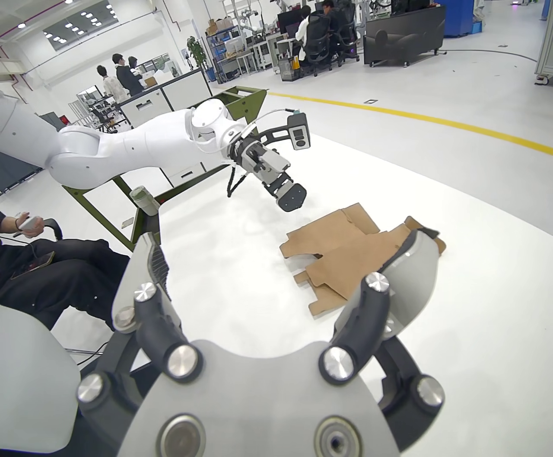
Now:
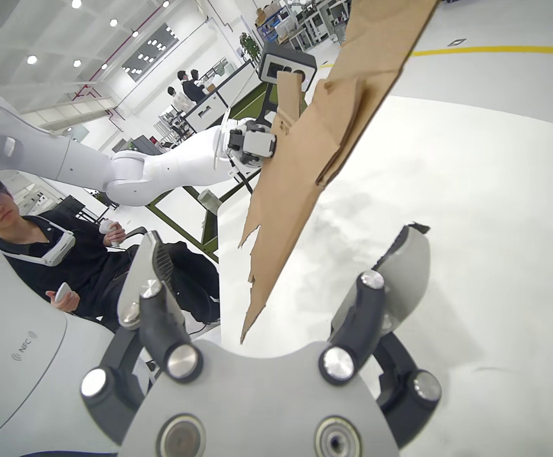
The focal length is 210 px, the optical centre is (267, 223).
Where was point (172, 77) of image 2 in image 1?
[102, 57]
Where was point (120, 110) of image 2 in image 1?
[29, 78]
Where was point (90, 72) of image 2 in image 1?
[2, 29]
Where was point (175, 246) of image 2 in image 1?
[96, 243]
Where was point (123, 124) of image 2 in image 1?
[28, 95]
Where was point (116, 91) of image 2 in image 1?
[29, 56]
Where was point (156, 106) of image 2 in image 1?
[76, 83]
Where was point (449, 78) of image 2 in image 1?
[362, 128]
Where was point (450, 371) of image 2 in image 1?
hidden
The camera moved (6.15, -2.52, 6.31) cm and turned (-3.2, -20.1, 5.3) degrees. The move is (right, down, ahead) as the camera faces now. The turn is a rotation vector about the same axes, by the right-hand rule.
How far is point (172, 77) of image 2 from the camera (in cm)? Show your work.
Same point in image 1: (102, 57)
Lens distortion: too large to triangulate
Depth by eye ≈ 520.4 cm
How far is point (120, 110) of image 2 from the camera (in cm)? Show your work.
Same point in image 1: (29, 78)
Lens distortion: too large to triangulate
Depth by eye ≈ 518.5 cm
